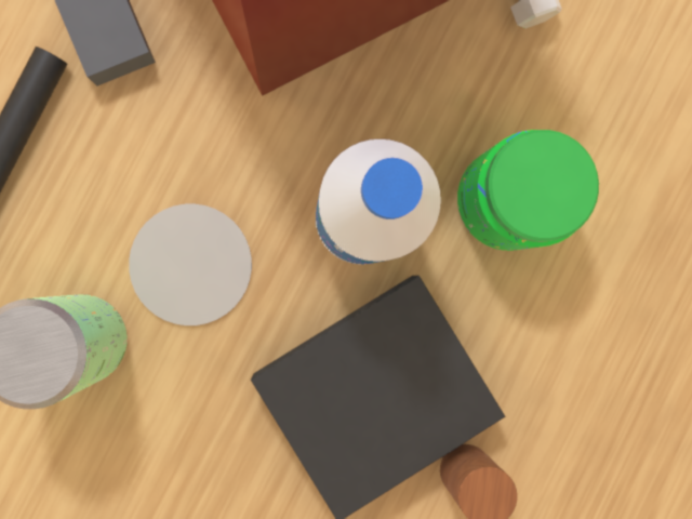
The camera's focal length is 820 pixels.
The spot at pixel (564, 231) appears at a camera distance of 524 mm.
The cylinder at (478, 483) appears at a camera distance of 541 mm.
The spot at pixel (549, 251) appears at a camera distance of 623 mm.
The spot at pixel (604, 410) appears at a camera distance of 623 mm.
